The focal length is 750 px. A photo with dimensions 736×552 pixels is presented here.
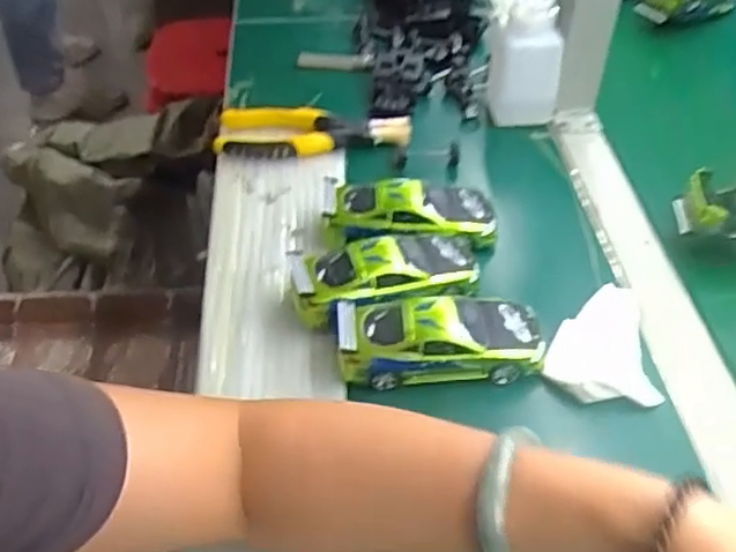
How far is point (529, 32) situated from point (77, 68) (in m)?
1.752

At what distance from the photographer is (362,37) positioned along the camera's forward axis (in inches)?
30.43

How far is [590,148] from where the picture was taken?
665 millimetres

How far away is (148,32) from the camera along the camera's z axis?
2.272m

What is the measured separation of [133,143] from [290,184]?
0.406 metres

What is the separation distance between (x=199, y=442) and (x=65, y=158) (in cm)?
66.1

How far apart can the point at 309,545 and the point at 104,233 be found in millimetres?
619

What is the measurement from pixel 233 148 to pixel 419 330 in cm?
27.4

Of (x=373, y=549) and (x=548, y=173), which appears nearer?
(x=373, y=549)

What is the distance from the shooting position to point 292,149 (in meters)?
0.641

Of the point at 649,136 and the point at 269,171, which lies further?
the point at 649,136

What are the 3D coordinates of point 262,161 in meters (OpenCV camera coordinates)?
(-0.089, -0.098, 0.637)

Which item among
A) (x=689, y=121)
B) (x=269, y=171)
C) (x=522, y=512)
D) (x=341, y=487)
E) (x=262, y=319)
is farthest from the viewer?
(x=689, y=121)

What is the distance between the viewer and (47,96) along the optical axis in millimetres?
2056

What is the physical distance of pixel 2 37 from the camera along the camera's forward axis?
1.957 m

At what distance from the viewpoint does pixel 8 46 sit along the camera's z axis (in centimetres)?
193.7

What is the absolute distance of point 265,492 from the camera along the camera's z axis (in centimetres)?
35.5

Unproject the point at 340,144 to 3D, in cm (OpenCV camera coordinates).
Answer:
(-2.4, -11.6, 66.1)

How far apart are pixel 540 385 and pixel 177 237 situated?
0.577 m

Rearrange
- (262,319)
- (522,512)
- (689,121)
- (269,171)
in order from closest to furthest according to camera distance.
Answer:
(522,512) < (262,319) < (269,171) < (689,121)

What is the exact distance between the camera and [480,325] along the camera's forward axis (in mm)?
483

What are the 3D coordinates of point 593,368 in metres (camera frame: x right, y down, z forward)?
(0.144, 0.059, 0.475)

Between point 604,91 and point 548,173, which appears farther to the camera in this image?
point 604,91
